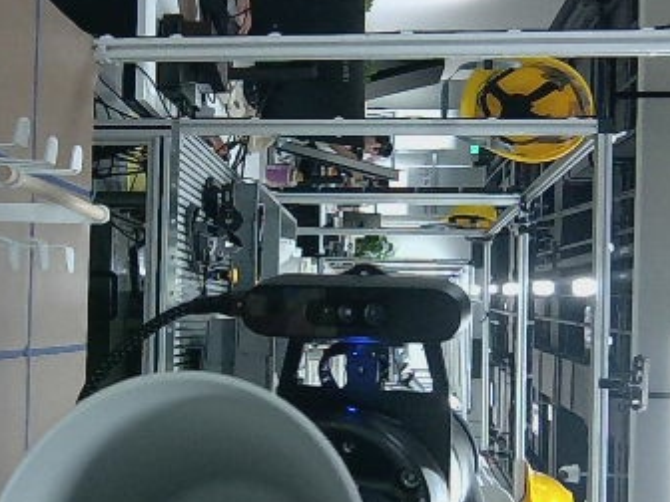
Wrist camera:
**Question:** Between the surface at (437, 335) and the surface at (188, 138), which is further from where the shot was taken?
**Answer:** The surface at (188, 138).

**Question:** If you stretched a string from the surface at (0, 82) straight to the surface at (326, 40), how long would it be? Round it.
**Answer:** 48 centimeters.

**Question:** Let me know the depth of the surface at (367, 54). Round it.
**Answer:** 136 centimeters.

